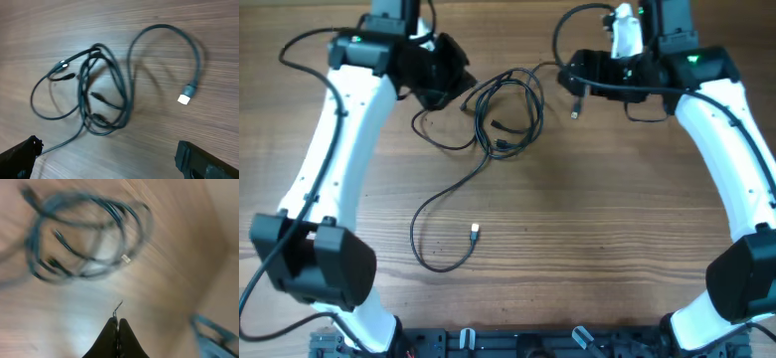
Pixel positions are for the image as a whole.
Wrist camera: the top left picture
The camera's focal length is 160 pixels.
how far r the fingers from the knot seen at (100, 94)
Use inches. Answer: About 10.1 in
